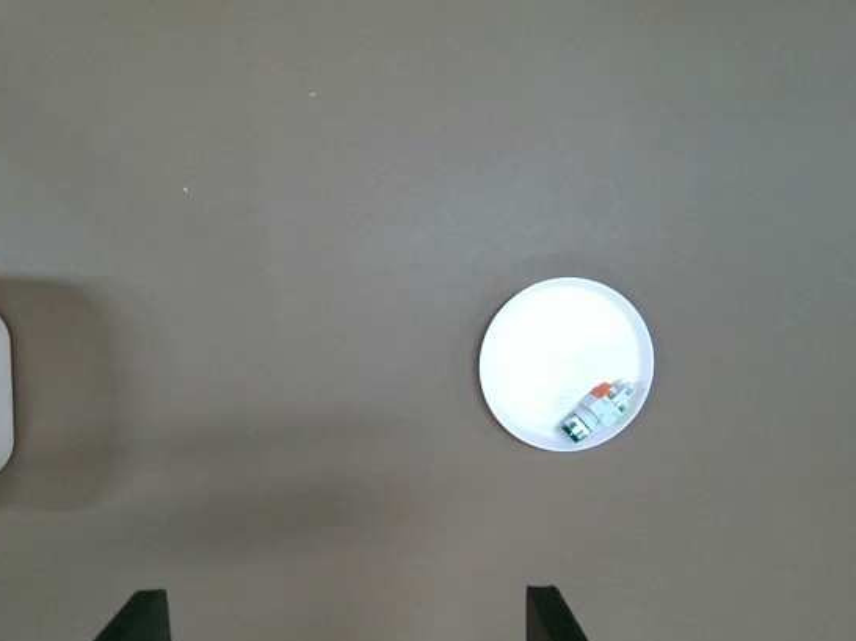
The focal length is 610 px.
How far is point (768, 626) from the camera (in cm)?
68.8
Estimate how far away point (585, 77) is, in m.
0.624
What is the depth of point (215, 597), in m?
0.693
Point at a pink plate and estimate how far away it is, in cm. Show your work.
Position in the image: (549, 351)
Opposite edges: (478, 365), (654, 365)
Size in pixels = 654 - 478 = 176 px
Actual size ~ 18.5 cm
Depth = focal length * actual size / size in pixels = 610 * 18.5 / 176 = 64.1 cm
